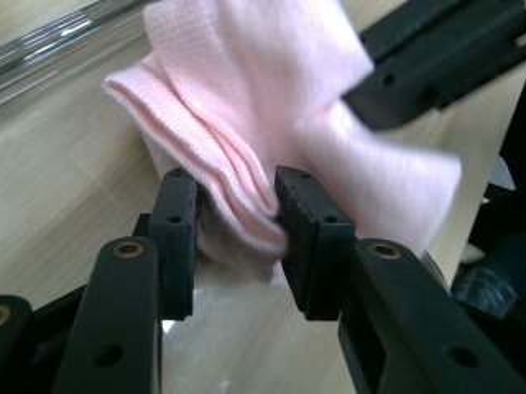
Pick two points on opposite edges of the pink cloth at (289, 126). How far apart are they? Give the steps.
Physical span ≈ 5.1 cm
Opposite edges: (206, 190), (371, 64)
Apparent span = √((371 - 206)² + (190 - 64)²) = 208 px
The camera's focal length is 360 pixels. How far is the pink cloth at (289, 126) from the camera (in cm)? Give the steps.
Depth = focal length × physical span / apparent span = 360 × 5.1 / 208 = 8.8 cm
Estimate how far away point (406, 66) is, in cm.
8.6
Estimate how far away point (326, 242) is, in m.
0.066
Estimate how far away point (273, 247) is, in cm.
8.4
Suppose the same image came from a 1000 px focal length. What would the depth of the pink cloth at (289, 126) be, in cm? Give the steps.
Depth = focal length × physical span / apparent span = 1000 × 5.1 / 208 = 24.5 cm
